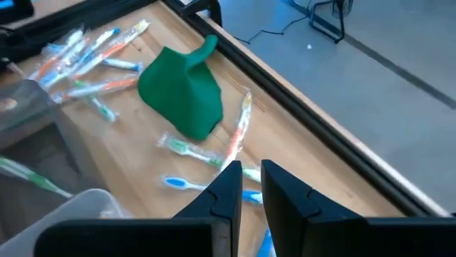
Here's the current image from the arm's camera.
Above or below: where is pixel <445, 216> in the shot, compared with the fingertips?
below
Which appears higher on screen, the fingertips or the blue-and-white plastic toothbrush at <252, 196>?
the fingertips
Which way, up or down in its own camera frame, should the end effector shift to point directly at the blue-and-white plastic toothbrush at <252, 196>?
down
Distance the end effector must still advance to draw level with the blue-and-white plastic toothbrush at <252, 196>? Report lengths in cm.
~14.4 cm
